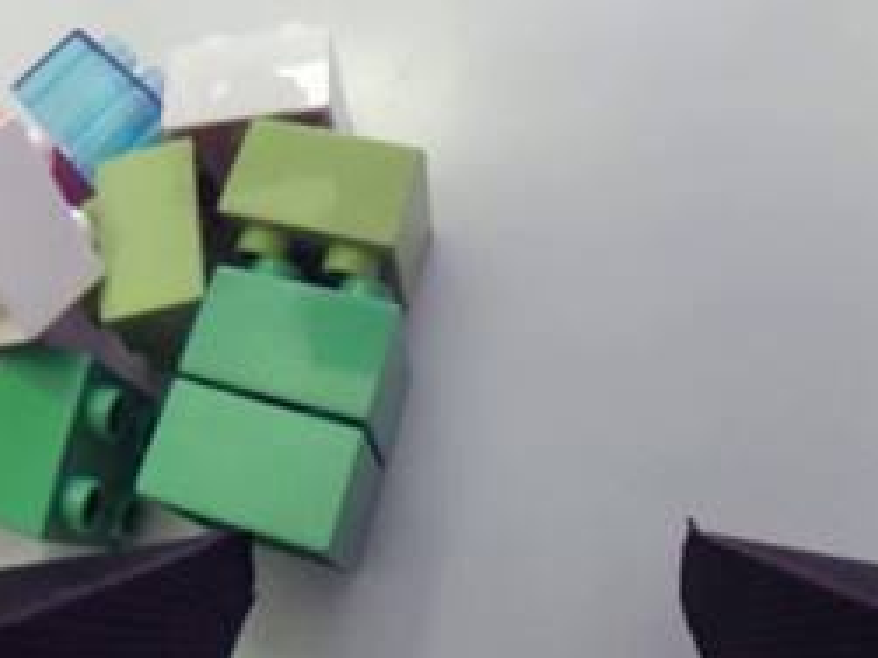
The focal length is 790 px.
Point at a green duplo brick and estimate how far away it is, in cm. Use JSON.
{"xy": [267, 470], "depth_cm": 11.3}
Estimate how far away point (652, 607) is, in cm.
13.8
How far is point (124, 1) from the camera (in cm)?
18.1
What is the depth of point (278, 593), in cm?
13.9
